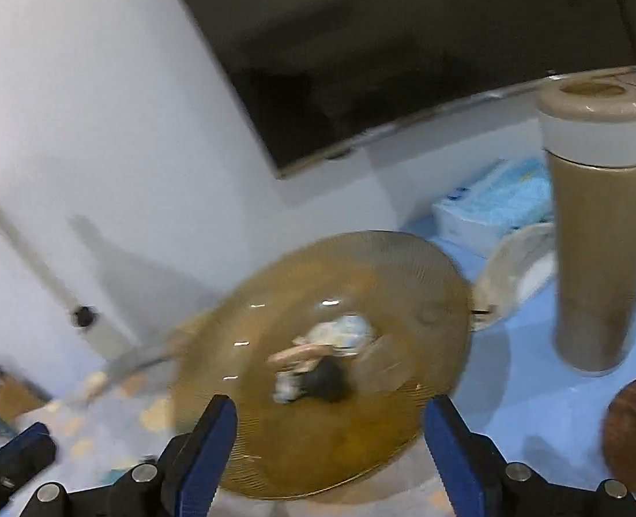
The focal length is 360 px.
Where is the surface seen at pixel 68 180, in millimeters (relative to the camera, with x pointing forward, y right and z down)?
(395, -342, -120)

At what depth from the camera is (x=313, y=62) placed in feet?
0.94

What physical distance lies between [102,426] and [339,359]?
0.36 meters

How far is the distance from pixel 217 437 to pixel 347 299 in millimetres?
295

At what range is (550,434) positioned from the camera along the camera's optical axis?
18.7cm

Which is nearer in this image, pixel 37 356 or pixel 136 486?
pixel 136 486

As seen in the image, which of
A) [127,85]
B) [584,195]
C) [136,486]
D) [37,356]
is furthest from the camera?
[37,356]

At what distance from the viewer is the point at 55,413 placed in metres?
0.48

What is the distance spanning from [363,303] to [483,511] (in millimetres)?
308

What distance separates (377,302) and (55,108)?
0.48m

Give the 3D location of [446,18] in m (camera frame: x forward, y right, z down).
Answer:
(0.267, 0.117, -0.234)

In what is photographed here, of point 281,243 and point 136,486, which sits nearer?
point 136,486

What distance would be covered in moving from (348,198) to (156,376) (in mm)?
350

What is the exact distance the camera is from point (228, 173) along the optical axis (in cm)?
42.9

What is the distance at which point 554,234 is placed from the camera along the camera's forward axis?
18.6 centimetres

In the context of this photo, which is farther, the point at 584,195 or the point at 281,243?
the point at 281,243

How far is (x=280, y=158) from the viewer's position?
0.33 metres

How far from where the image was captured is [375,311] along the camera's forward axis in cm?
35.3

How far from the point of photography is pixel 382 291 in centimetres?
35.3

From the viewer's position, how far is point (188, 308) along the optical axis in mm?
513

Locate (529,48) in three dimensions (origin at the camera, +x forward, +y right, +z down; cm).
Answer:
(27.5, 21.5, -23.0)

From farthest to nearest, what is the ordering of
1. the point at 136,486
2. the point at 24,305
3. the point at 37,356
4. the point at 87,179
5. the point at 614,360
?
the point at 37,356, the point at 24,305, the point at 87,179, the point at 614,360, the point at 136,486

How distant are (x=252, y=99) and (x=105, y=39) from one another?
24.0cm
